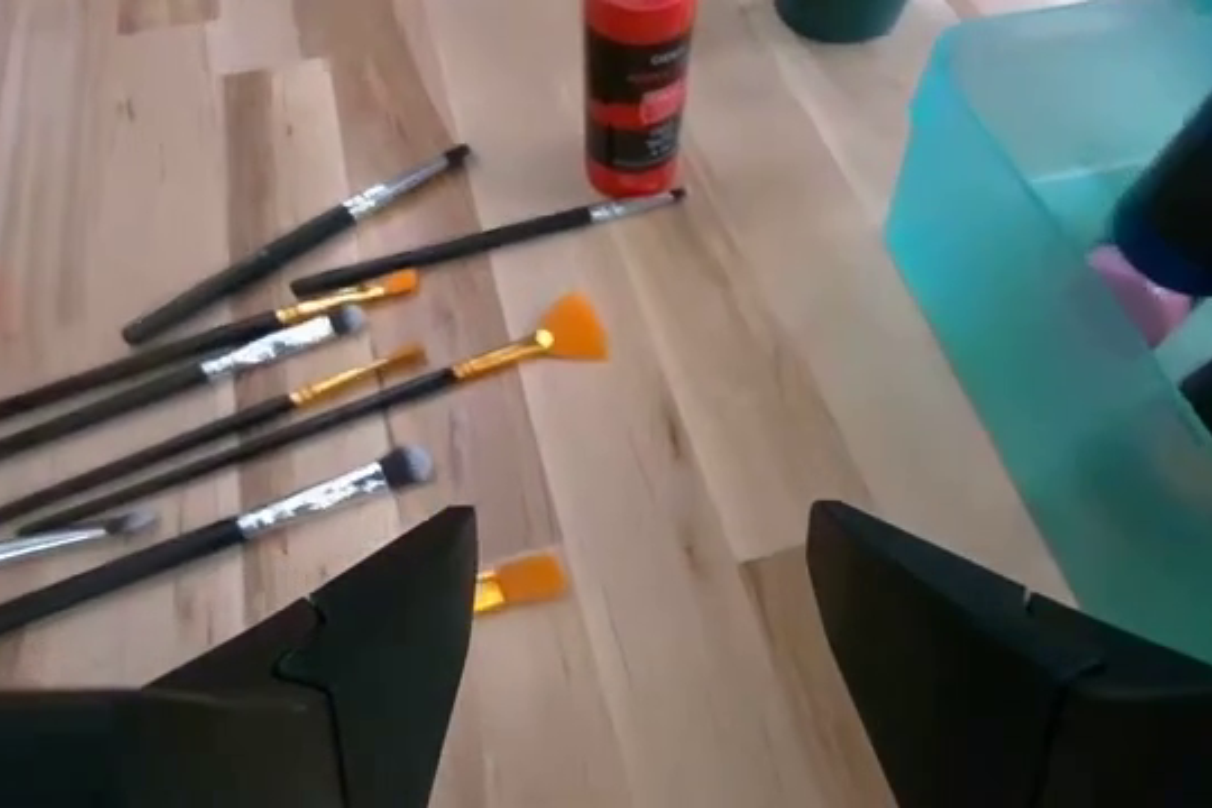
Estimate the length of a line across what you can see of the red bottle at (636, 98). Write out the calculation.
True size ≈ 3.1 cm
Opposite edges: (586, 98), (683, 98)
Size in the image = 683 − 586 = 97 px
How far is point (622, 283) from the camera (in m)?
0.245
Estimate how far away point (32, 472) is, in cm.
21.4
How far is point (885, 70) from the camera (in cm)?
29.6
